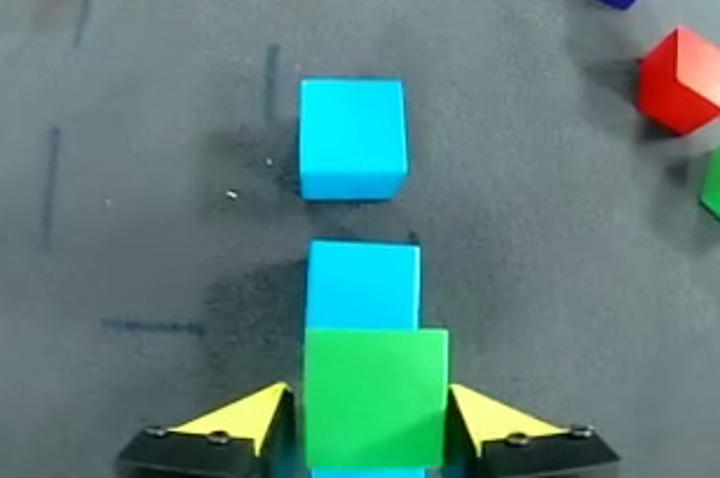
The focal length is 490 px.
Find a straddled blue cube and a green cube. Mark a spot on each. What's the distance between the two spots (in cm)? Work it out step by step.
Straddled blue cube: at (352, 123), depth ≈ 13.9 cm
Green cube: at (374, 383), depth ≈ 9.3 cm
Difference in the image plane ≈ 5.9 cm
Depth difference = 13.9 - 9.3 = 4.6 cm
Straight-line distance = √(difference in the image plane² + depth difference²) = √(5.9² + 4.6²) = 7.5 cm
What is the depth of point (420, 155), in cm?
17.1
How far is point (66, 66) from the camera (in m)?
0.17
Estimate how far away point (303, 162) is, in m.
0.14
